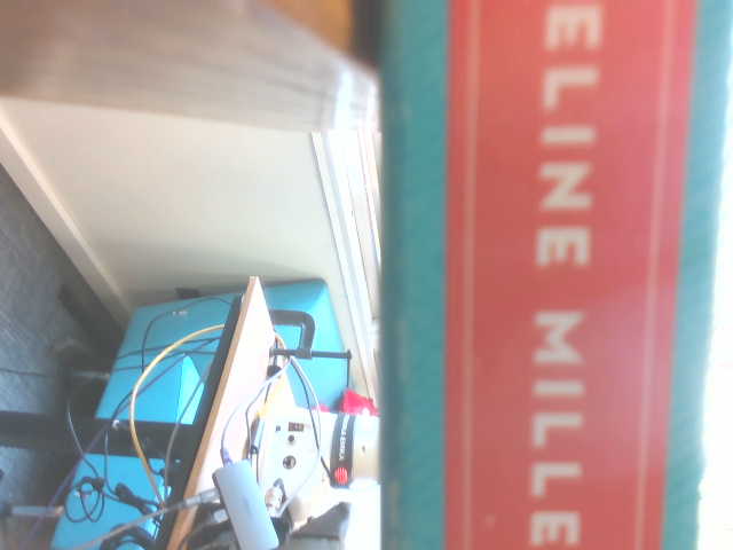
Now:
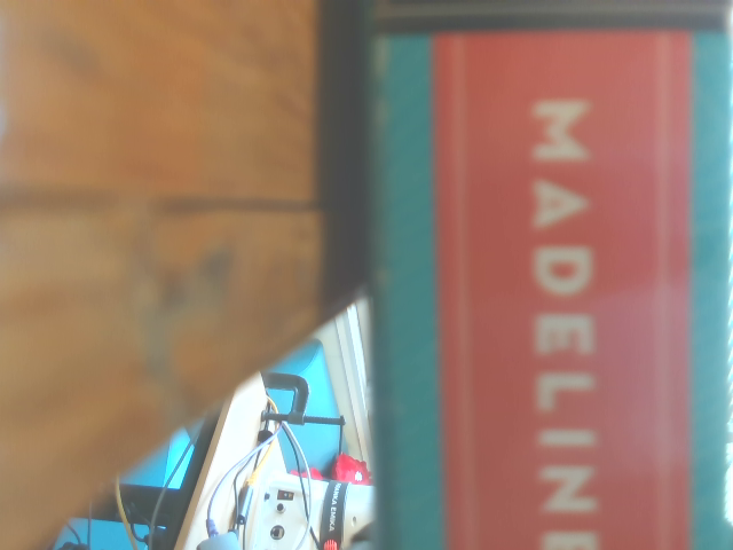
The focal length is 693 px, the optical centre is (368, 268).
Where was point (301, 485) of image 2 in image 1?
[311, 417]
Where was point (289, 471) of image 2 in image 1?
[298, 405]
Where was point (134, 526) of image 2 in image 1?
[150, 460]
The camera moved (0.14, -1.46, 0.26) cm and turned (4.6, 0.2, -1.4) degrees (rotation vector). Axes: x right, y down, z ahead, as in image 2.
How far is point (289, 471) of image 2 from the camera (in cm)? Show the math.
Same point in image 1: (298, 405)
Lens distortion: small
With the camera's turn undone = (298, 405) rotated by (-4.6, -0.2, 1.4) degrees = (290, 462)
Shift in y = 462 - 471 = -9 px, too small to triangulate
Depth by eye: about 124.3 cm
